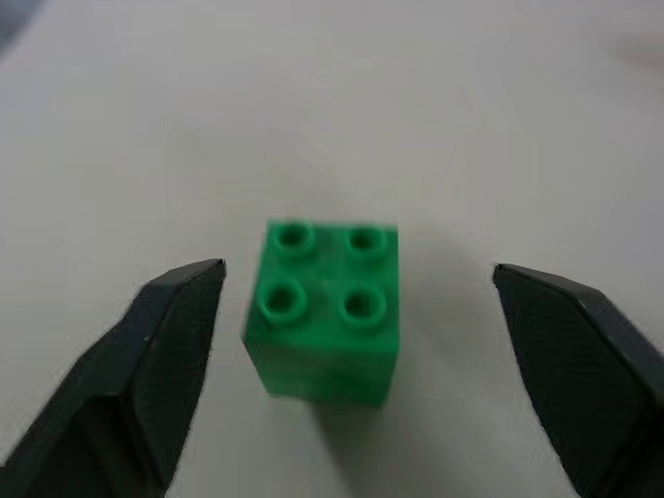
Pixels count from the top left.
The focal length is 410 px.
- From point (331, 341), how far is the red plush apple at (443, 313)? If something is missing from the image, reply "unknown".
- unknown
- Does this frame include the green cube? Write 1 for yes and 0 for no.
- 1
